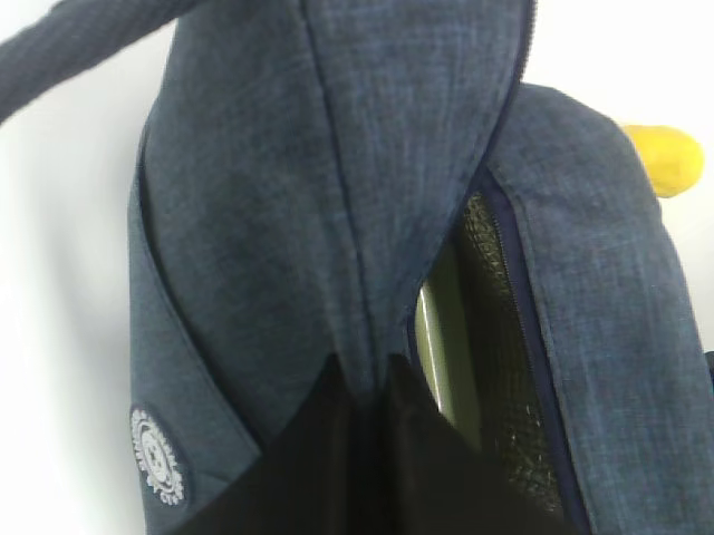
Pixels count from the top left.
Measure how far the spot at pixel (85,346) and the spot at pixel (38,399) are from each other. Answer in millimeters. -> 32 millimeters
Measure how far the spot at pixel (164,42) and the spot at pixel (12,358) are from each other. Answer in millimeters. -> 175 millimeters
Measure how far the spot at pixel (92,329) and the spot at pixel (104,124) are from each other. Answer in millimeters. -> 104 millimeters
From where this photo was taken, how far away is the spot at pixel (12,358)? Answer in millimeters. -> 267 millimeters
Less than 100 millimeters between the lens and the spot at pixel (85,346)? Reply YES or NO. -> NO
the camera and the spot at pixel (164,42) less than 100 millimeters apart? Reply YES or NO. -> NO
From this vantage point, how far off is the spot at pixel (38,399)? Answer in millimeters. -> 270 millimeters
